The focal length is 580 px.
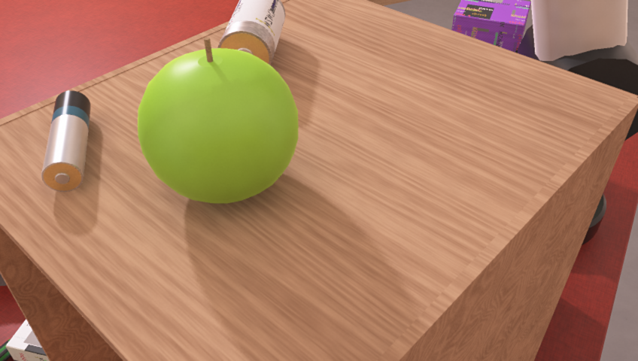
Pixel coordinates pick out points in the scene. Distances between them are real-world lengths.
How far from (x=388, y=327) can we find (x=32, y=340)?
0.440 meters

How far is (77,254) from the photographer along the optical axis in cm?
24.8

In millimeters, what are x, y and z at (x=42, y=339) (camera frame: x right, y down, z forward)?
(-198, 114, 414)

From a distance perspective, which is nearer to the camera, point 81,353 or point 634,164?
point 81,353

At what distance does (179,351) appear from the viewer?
211 millimetres

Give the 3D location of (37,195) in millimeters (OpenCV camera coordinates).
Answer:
(-135, 7, 277)

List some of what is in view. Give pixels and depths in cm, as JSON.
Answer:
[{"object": "battery", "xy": [255, 28], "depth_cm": 34.0}]

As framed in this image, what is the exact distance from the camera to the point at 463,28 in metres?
0.669

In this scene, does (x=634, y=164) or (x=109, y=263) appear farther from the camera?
(x=634, y=164)

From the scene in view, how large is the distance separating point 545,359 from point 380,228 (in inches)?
14.63

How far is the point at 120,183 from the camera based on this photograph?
28.3 cm

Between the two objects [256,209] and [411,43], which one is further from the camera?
[411,43]

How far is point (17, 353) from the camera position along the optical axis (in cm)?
53.3

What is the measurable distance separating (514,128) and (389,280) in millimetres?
131

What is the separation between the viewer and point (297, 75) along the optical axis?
0.360 metres

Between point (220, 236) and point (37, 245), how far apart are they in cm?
8.0

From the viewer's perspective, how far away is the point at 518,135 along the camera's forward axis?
0.309 meters

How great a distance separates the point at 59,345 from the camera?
16.86 inches
